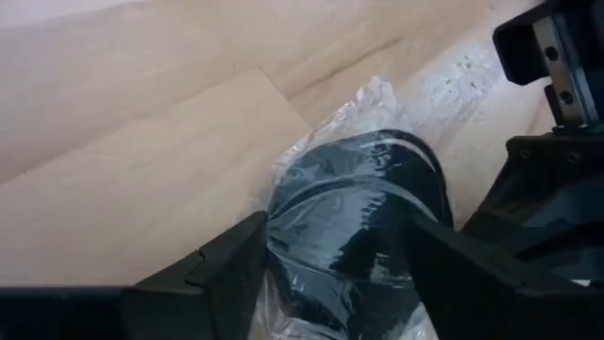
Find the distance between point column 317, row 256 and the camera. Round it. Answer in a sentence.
By my estimate, point column 317, row 256 is 10 centimeters from the camera.
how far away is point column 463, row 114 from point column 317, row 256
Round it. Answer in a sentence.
The straight-line distance between point column 317, row 256 and point column 463, row 114 is 13 centimeters.
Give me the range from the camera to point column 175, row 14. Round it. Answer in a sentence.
The distance between the lens and point column 175, row 14 is 11 centimeters.
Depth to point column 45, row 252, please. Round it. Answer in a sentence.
The camera depth at point column 45, row 252 is 7 centimeters.
